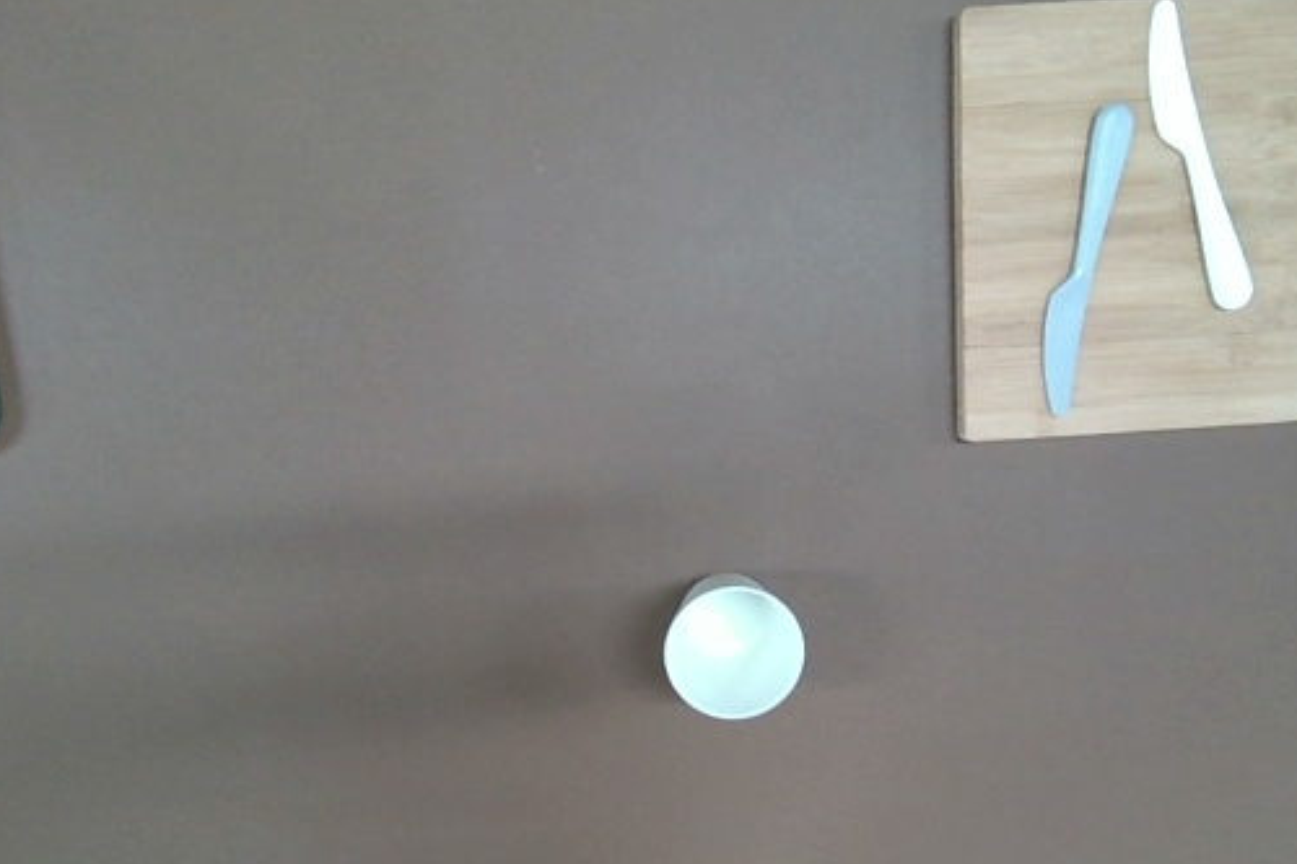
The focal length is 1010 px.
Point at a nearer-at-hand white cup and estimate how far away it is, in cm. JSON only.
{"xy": [735, 649], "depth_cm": 58.6}
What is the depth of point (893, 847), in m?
0.671
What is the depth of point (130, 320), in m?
0.580
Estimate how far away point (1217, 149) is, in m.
0.573
